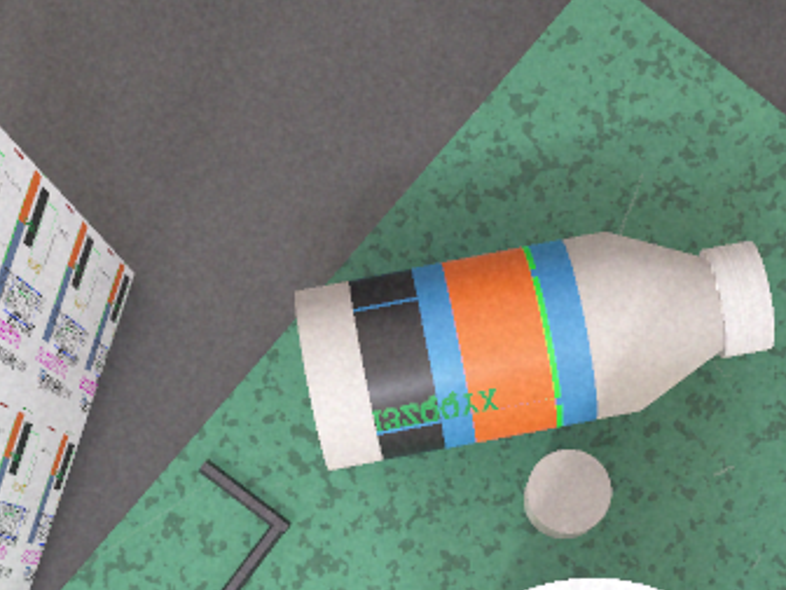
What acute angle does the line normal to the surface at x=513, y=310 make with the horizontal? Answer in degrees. 80°
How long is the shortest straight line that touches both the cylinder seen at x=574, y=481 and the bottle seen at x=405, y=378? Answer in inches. 0.3 inches
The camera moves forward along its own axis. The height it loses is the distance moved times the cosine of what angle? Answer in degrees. 11°
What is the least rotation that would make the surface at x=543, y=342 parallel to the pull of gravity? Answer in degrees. 78°
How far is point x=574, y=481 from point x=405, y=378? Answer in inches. 2.2 inches
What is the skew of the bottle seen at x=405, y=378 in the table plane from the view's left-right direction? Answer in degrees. 11°
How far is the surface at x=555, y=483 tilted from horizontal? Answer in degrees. 0°
